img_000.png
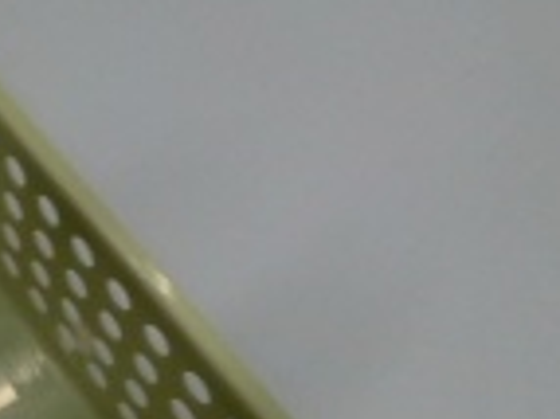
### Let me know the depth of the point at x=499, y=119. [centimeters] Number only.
38.9

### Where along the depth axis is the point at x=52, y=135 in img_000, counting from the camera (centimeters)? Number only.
32.9

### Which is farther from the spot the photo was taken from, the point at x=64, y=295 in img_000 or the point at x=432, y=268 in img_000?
point at x=432, y=268 in img_000

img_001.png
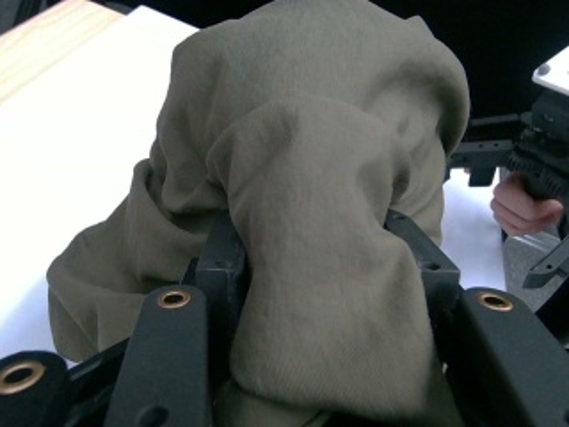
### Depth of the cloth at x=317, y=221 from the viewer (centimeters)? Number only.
7.4

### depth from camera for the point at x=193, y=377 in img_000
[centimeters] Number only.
20.1

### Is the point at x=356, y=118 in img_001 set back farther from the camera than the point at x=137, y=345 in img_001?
Yes.

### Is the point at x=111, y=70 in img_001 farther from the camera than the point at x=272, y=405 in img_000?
Yes.

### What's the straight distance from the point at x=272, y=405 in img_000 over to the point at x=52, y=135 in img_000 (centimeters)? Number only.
18.0

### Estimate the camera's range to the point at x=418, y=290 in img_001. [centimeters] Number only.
7.2

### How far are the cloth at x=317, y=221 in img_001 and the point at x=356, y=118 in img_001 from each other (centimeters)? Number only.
2.6

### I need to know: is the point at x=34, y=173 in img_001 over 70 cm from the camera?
No.

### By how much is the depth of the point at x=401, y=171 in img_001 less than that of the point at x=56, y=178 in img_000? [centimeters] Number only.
11.3

